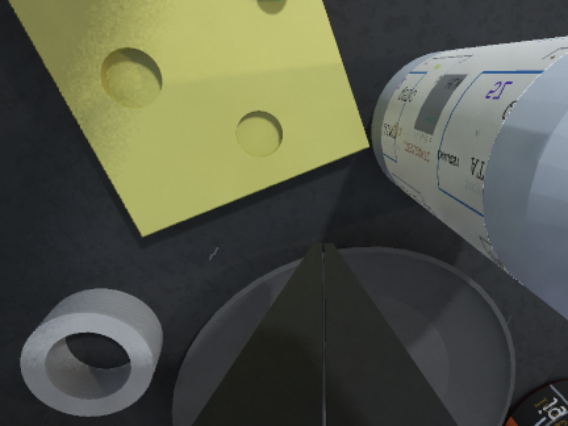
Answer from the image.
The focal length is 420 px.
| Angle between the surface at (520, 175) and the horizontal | 90° |
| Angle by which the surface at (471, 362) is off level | 20° |
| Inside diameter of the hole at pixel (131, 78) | 20 mm |
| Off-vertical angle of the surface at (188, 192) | 90° |
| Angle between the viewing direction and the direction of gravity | 19° |
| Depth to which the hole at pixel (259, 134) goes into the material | 4 mm |
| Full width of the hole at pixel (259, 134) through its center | 17 mm |
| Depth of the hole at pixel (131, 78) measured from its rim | 7 mm |
